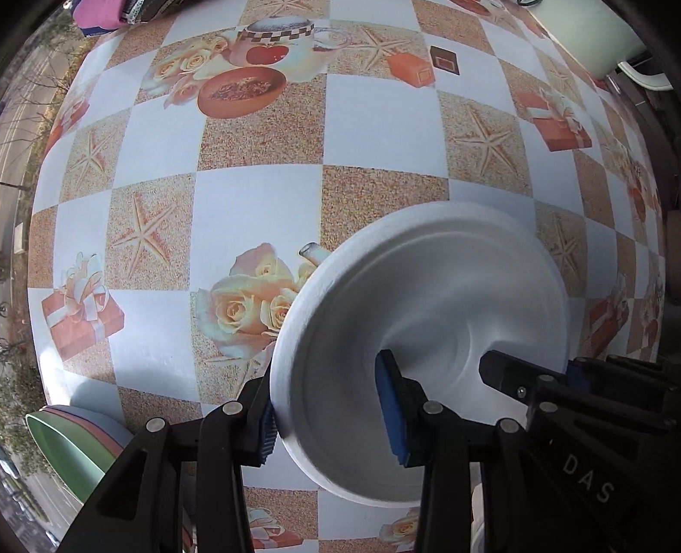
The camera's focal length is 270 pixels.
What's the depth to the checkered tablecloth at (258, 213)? It's about 119 millimeters away.
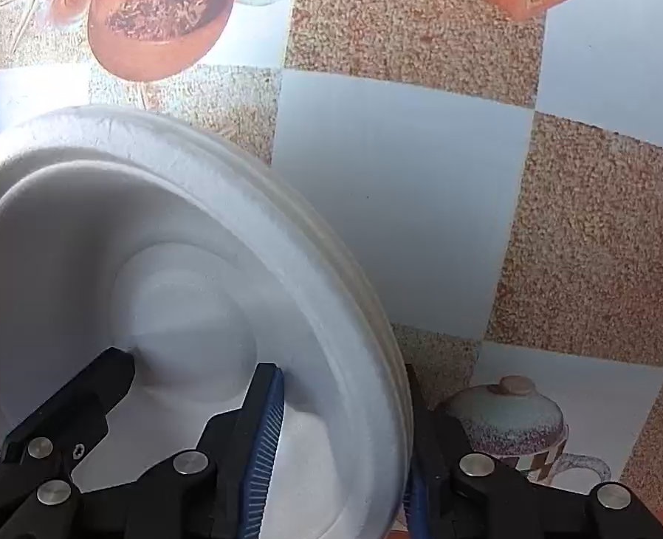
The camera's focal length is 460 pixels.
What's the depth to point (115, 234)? It's about 115 millimeters away.
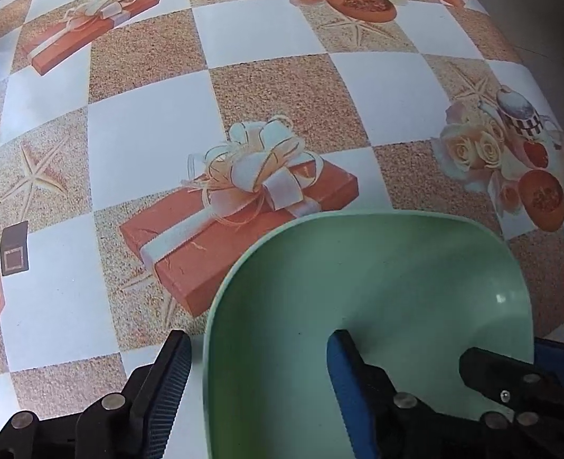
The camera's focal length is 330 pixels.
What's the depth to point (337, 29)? It's about 167 millimeters away.
